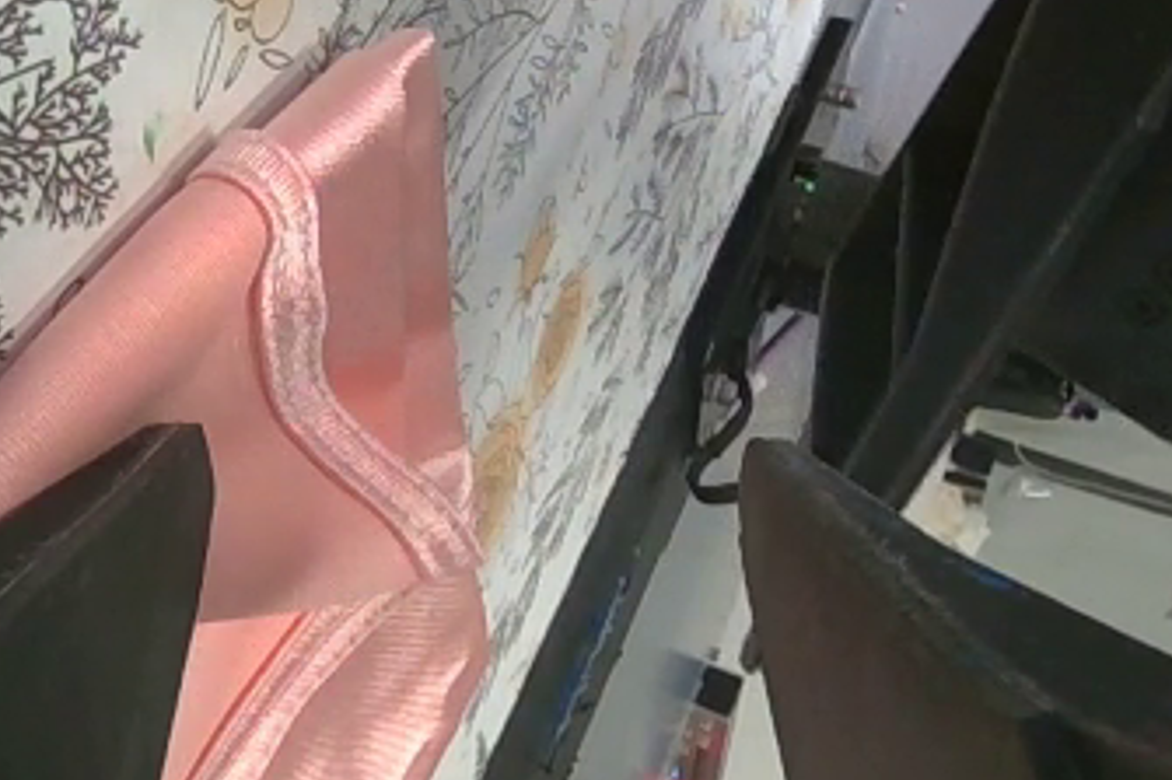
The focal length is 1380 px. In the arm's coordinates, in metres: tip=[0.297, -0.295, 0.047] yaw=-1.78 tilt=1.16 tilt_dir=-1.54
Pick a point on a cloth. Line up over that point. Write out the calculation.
Cloth: at (274, 316)
Where the gripper would land: (272, 400)
Error right in the image ≈ 0.002 m
Error up in the image ≈ 0.012 m
Image right, in the arm's axes = (cos(yaw), sin(yaw)) = (cos(-1.78), sin(-1.78)) = (-0.208, -0.978)
Image up, in the arm's axes = (-sin(yaw), cos(yaw)) = (0.978, -0.208)
Move = error right · image right + error up · image up = 0.002 · (-0.208, -0.978) + 0.012 · (0.978, -0.208) = (0.011, -0.004) m
Target = tip + move = (0.297, -0.295) + (0.011, -0.004) = (0.308, -0.299) m
Distance to move = √(0.011² + (-0.004)²) = 0.012 m
Lined up already (within 0.02 m)? 0.012 < 0.02, so yes
